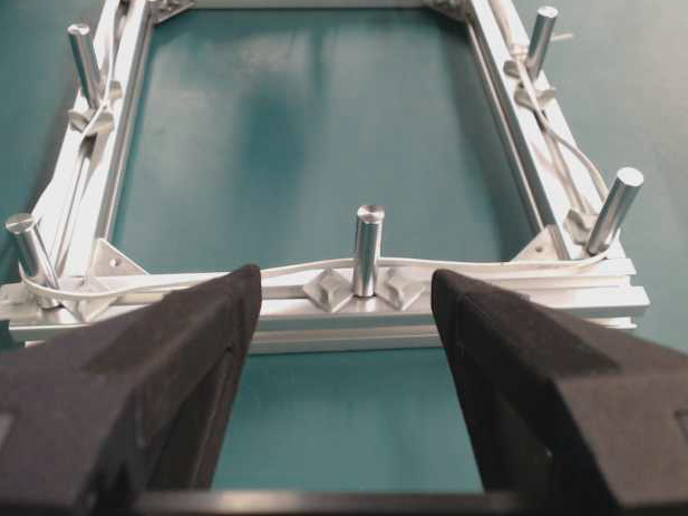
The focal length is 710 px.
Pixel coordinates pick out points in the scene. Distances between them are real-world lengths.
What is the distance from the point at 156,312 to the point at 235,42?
45.3 cm

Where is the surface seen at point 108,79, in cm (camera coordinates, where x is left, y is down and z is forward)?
(14.7, -11.1, 43.8)

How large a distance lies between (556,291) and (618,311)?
0.099ft

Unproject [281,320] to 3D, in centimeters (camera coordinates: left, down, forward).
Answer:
(2.9, 2.9, 32.8)

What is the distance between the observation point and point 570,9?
57.7 cm

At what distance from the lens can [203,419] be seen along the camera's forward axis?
0.132 metres

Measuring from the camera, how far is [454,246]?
400 mm

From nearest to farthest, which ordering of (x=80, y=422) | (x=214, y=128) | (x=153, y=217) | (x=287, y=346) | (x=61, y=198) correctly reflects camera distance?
(x=80, y=422)
(x=287, y=346)
(x=61, y=198)
(x=153, y=217)
(x=214, y=128)

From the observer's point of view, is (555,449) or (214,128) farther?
(214,128)

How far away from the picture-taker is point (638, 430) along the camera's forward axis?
0.294ft

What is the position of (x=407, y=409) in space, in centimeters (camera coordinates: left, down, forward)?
(-3.0, 7.1, 33.1)

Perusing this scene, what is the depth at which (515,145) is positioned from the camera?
439 mm

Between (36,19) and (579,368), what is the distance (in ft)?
1.858

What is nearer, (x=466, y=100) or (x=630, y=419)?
(x=630, y=419)

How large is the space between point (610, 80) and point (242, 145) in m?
0.268

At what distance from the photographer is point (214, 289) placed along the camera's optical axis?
0.137 metres

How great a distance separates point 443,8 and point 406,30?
35 mm

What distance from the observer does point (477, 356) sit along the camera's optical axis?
5.11 inches

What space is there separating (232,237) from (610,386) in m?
0.324

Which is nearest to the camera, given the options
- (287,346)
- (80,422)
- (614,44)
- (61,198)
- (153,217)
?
(80,422)

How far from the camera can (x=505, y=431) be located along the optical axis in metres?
0.130

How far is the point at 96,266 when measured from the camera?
1.140 ft
